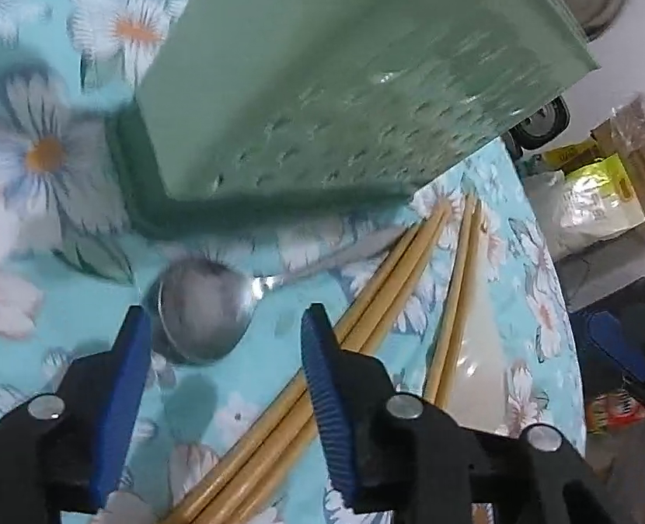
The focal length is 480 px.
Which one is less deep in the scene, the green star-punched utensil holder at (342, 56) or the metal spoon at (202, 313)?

The green star-punched utensil holder

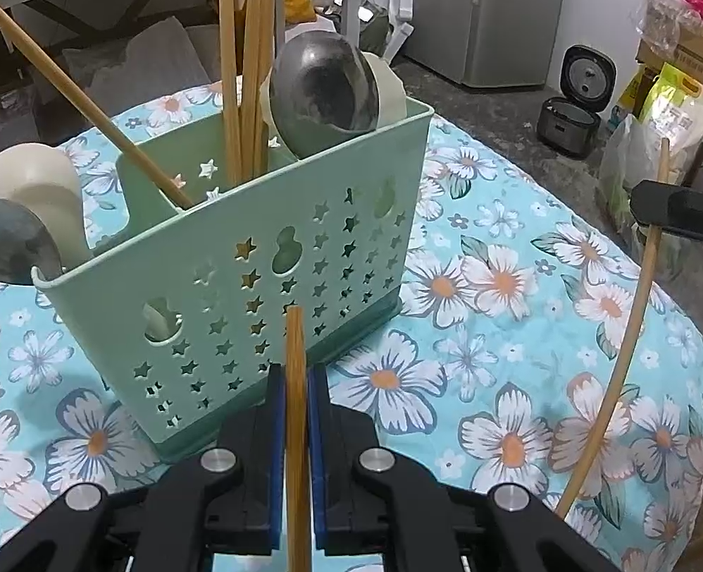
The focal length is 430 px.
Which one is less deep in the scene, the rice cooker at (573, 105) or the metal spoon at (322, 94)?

The metal spoon

